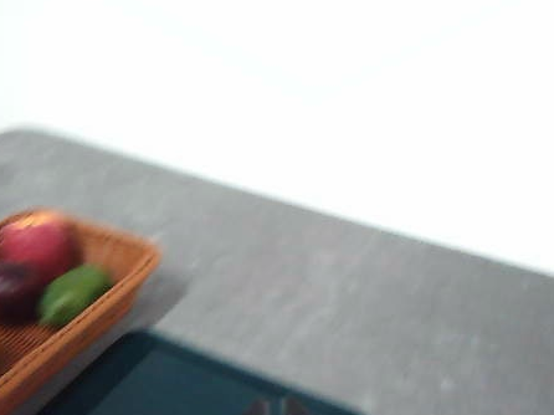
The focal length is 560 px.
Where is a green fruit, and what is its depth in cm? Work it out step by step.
Position in the image: (76, 290)
Edges: (41, 317), (100, 268)
Span in pixels = √((100 - 41)² + (317 - 268)²) = 77 px
Real span ≈ 7.3 cm
Distance = focal length × real span / span in pixels = 560 × 7.3 / 77 = 53.1 cm
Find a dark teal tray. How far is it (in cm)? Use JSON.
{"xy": [144, 414], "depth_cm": 49.9}
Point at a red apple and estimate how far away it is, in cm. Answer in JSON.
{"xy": [40, 240], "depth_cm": 58.5}
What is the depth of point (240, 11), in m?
0.75
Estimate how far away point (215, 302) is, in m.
0.64
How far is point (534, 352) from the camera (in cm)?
61.9
